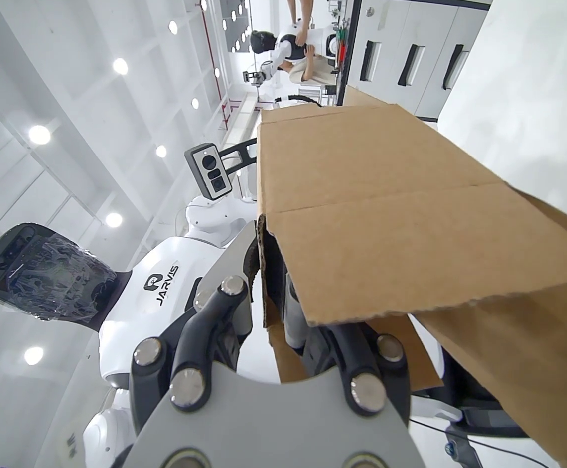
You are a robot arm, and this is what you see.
Input: please estimate depth for the point at x=219, y=3
Output: 572.6 centimeters
Input: camera distance: the point at x=20, y=189 less than the point at x=479, y=241?
Output: no
Input: Seen from the camera, which is farther off, the point at x=445, y=465 or the point at x=434, y=204?
Output: the point at x=445, y=465
Input: How far from the camera would you say the carton at x=396, y=231 is?
Output: 9.4 centimeters
